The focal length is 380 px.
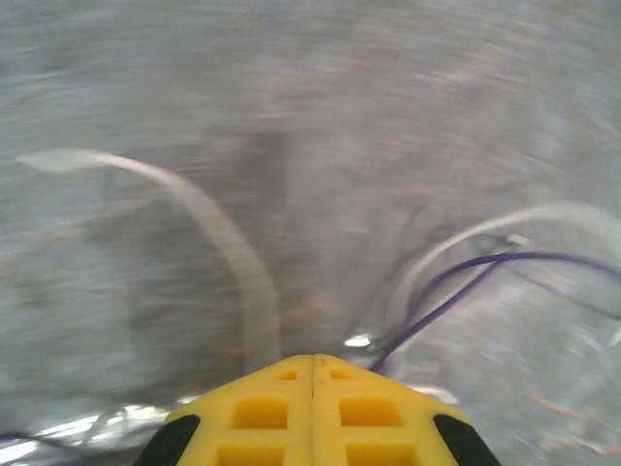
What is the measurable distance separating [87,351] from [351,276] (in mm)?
71

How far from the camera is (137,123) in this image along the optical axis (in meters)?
0.090

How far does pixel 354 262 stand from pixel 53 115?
82 millimetres

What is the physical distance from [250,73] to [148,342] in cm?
7.3

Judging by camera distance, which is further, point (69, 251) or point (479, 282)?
point (479, 282)

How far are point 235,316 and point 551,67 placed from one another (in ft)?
0.382

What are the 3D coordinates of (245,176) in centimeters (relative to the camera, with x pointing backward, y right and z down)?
(-9.7, -1.7, -1.4)

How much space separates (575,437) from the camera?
13.5 centimetres

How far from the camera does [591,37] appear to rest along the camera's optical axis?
0.370ft

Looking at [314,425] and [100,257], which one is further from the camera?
[100,257]

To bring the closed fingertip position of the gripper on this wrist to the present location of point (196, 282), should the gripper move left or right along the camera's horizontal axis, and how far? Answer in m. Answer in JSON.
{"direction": "left", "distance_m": 0.031}

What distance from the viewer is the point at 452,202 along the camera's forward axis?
0.111 meters

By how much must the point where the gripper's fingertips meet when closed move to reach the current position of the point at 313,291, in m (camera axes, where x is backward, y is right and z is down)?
(-0.012, -0.001, -0.018)

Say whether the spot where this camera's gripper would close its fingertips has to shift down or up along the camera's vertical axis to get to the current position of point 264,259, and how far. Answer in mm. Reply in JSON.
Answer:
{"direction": "up", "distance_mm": 27}

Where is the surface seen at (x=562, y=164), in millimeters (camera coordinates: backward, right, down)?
(-117, 77, -20)

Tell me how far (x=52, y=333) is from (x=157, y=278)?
28 millimetres

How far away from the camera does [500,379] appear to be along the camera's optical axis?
124 millimetres

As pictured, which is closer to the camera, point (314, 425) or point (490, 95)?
point (314, 425)

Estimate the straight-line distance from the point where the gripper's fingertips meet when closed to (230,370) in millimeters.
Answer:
26

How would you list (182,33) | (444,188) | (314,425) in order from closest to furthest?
(314,425) → (182,33) → (444,188)

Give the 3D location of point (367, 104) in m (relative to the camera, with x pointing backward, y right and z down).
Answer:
(-0.101, 0.014, -0.033)

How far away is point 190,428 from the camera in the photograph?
0.060 meters

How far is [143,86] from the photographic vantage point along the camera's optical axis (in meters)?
0.089

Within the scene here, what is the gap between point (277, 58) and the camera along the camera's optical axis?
0.094m

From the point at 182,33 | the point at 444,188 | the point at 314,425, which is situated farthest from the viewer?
the point at 444,188

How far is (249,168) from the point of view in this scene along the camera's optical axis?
0.317 feet

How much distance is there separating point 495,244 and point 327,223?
0.177 feet
